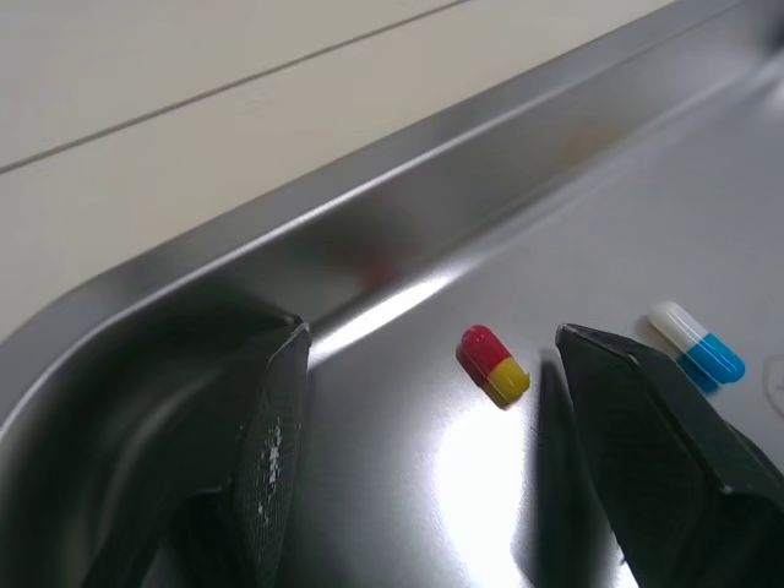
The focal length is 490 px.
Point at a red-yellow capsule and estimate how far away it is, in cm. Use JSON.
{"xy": [493, 365], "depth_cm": 10.8}
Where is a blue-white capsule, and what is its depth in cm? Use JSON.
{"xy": [697, 344], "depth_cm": 11.2}
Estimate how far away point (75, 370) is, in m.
0.071
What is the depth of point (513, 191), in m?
0.138
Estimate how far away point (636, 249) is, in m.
0.135
